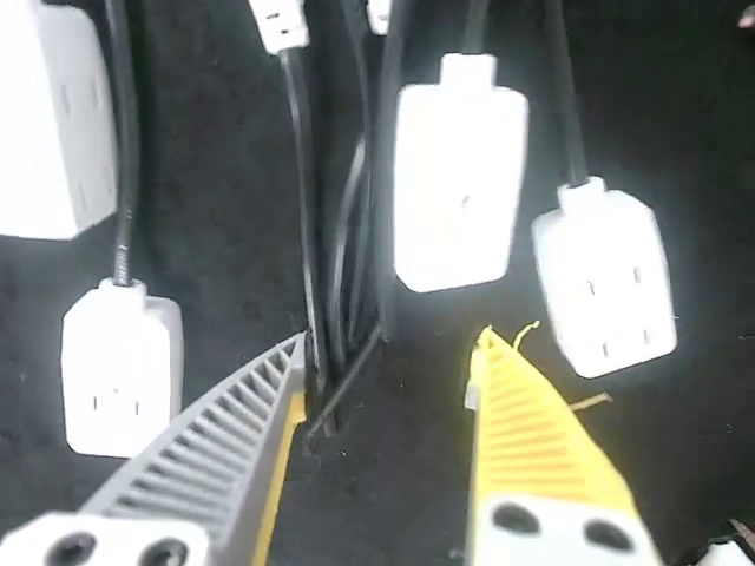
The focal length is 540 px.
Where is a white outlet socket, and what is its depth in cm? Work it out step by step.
Position in the image: (460, 177)
Edges: (456, 288), (464, 55)
Size in the image = √((464 - 456)² + (288 - 55)²) = 233 px
True size ≈ 5.6 cm
Distance from the camera = focal length · true size / size in the image = 540 · 5.6 / 233 = 13.0 cm
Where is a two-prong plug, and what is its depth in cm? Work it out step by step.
Position in the image: (280, 21)
Edges: (258, 28), (306, 20)
Size in the image = √((306 - 258)² + (28 - 20)²) = 49 px
True size ≈ 1.1 cm
Distance from the camera = focal length · true size / size in the image = 540 · 1.1 / 49 = 12.1 cm
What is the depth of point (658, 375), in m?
0.179
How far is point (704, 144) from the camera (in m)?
0.147
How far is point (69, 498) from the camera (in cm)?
20.3
